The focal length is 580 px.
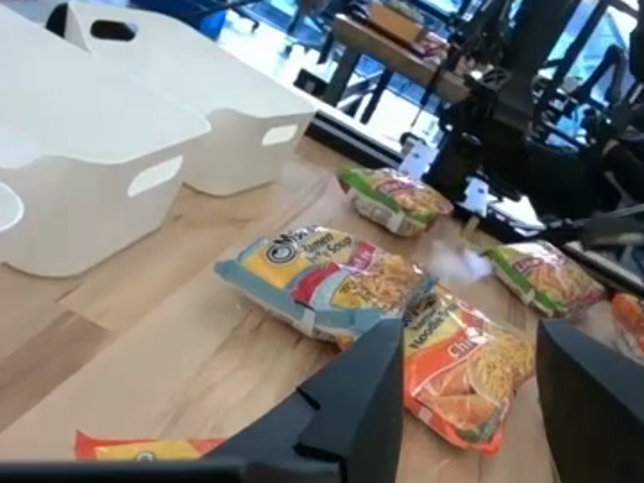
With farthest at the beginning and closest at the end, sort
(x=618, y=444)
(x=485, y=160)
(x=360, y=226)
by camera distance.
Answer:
(x=485, y=160), (x=360, y=226), (x=618, y=444)

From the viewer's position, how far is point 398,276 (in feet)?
1.402

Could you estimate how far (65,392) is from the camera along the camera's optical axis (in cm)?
28.6

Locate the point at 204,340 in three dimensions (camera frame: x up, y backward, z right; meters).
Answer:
(-0.058, -0.353, -0.066)

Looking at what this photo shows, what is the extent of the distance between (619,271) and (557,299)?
0.262 meters

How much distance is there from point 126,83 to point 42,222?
14.1 centimetres

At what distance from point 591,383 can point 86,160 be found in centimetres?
28.0

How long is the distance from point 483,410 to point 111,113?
0.327 m

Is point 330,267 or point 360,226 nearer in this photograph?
point 330,267

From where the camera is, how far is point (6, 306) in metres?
0.318

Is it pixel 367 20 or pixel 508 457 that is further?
pixel 367 20

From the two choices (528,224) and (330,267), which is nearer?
(330,267)

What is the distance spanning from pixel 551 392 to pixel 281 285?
0.299 m

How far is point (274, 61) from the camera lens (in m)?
3.436

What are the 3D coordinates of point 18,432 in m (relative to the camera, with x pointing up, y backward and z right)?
(-0.079, -0.261, -0.123)

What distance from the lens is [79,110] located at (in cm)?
44.3

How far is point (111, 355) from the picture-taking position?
12.44 inches

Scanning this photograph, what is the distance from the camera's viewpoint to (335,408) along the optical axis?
0.231ft

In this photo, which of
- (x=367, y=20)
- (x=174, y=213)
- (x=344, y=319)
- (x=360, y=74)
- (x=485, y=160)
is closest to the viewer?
(x=344, y=319)

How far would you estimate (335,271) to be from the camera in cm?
40.2

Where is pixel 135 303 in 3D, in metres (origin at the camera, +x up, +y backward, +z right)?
(-0.036, -0.358, -0.106)

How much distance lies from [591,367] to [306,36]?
11.520 feet

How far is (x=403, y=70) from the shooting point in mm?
2025
